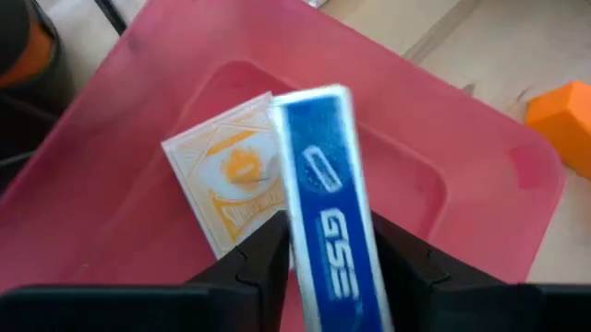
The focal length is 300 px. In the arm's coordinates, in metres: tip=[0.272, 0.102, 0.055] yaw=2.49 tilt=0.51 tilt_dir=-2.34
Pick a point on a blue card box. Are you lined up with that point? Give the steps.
Blue card box: at (325, 199)
Going straight down, the gripper lands at: (325, 221)
Gap right in the image ≈ -0.006 m
Gap up in the image ≈ 0.006 m
Image right, in the arm's axes = (cos(yaw), sin(yaw)) = (cos(2.49), sin(2.49)) = (-0.795, 0.606)
Image up, in the arm's axes = (-sin(yaw), cos(yaw)) = (-0.606, -0.795)
Move = gap right × image right + gap up × image up = -0.006 × (-0.795, 0.606) + 0.006 × (-0.606, -0.795) = (0.001, -0.008) m
New position = tip + move = (0.272, 0.102) + (0.001, -0.008) = (0.273, 0.094) m
Length of the move = √(0.001² + (-0.008)²) = 0.008 m
Lined up (within 0.02 m)? 0.008 < 0.02, so yes
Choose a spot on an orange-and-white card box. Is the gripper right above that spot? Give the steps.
Orange-and-white card box: at (231, 180)
Going straight down, the gripper lands at: (325, 221)
Gap right in the image ≈ -0.043 m
Gap up in the image ≈ 0.020 m
Image right, in the arm's axes = (cos(yaw), sin(yaw)) = (cos(2.49), sin(2.49)) = (-0.795, 0.606)
Image up, in the arm's axes = (-sin(yaw), cos(yaw)) = (-0.606, -0.795)
Move = gap right × image right + gap up × image up = -0.043 × (-0.795, 0.606) + 0.020 × (-0.606, -0.795) = (0.022, -0.042) m
New position = tip + move = (0.272, 0.102) + (0.022, -0.042) = (0.294, 0.060) m
Length of the move = √(0.022² + (-0.042)²) = 0.047 m
Lined up (within 0.02 m)? 0.047 ≥ 0.02, so no
